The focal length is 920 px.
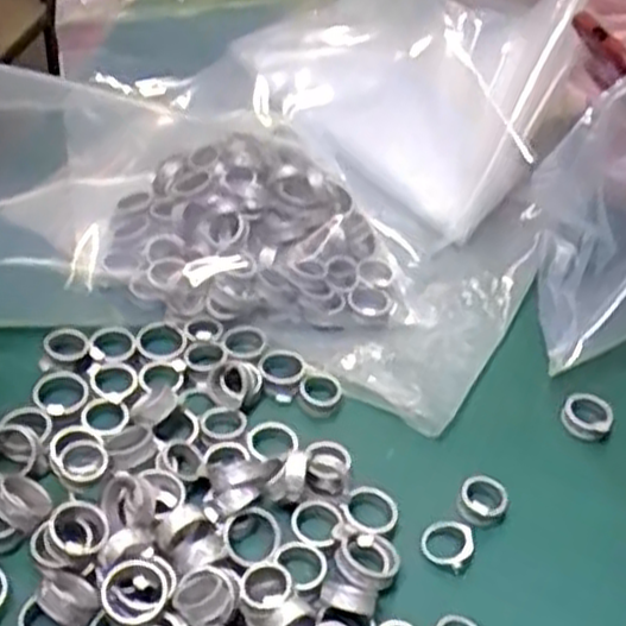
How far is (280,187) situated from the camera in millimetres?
576

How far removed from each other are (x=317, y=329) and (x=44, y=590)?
219mm

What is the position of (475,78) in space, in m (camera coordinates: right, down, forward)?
(0.120, -0.174, 0.684)

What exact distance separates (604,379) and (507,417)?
0.059 meters

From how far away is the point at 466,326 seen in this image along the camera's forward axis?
1.777 ft

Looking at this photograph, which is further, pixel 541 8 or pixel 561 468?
pixel 541 8

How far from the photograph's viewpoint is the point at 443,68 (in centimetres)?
71.6

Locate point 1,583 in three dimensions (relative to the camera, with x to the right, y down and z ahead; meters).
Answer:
(-0.134, 0.116, 0.391)

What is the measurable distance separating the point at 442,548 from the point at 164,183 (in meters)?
0.296

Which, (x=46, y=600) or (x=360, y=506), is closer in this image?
(x=46, y=600)

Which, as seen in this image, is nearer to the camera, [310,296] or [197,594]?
[197,594]

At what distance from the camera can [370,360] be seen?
0.512 m

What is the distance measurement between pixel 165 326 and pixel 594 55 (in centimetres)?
32.6

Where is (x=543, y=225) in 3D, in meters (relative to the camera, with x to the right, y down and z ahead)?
(0.147, -0.056, 0.594)

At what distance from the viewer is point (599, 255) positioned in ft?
1.850

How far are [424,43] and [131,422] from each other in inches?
17.88

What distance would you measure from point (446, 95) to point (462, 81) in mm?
16

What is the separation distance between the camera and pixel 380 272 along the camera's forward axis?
570 mm

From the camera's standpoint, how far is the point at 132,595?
0.391 meters

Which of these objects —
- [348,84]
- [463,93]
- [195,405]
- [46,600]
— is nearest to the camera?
[46,600]

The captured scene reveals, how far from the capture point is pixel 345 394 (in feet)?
1.637

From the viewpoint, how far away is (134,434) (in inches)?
17.81

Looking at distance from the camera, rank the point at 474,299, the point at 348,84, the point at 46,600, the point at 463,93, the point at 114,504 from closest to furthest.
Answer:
the point at 46,600, the point at 114,504, the point at 474,299, the point at 463,93, the point at 348,84
